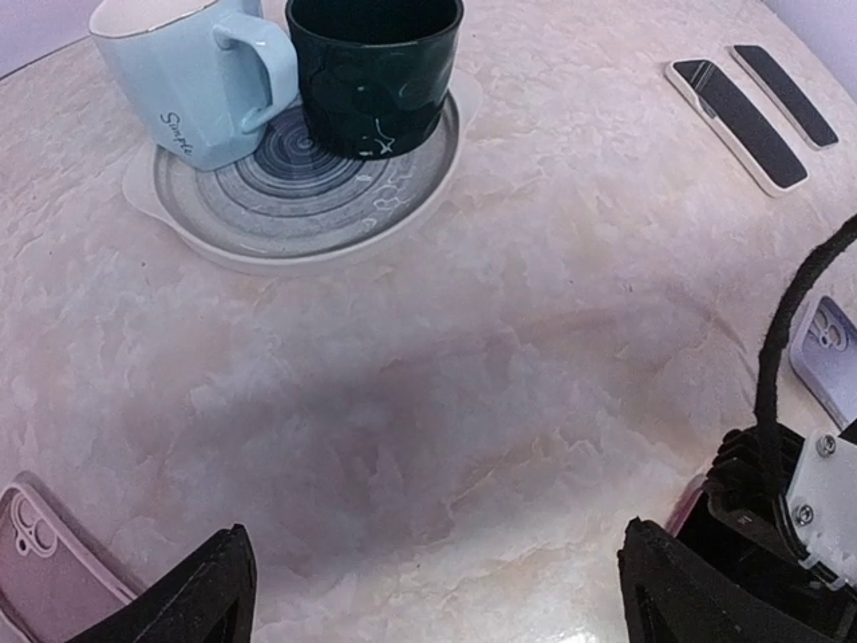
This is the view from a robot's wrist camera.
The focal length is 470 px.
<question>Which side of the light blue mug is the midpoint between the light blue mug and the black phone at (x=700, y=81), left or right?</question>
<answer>right</answer>
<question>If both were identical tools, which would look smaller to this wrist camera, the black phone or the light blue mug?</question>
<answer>the black phone</answer>
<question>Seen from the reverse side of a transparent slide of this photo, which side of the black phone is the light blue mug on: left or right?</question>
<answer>right</answer>
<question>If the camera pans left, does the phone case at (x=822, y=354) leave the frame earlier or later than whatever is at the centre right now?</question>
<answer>earlier</answer>
